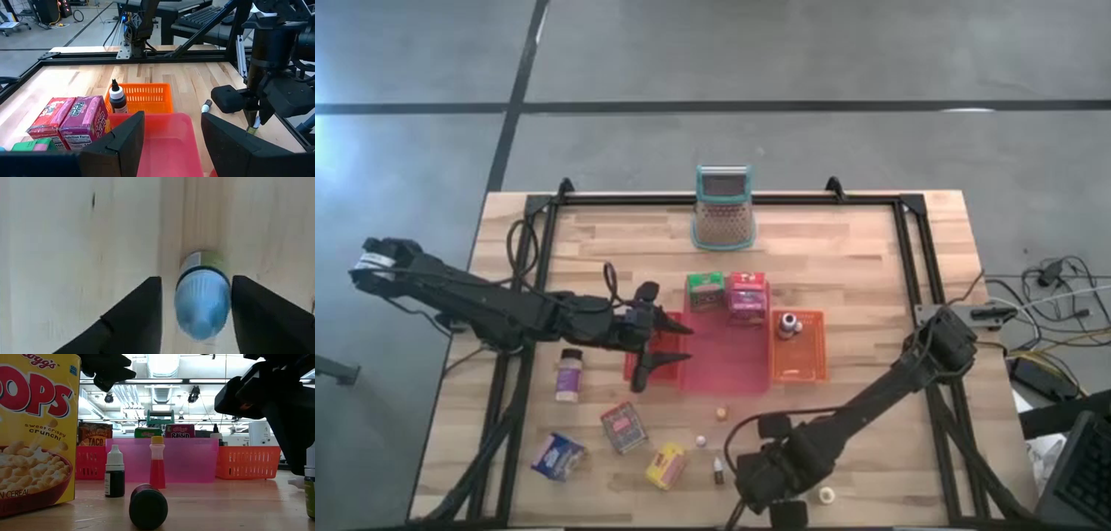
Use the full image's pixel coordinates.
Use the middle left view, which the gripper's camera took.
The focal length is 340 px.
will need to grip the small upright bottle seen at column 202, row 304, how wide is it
1.7cm.
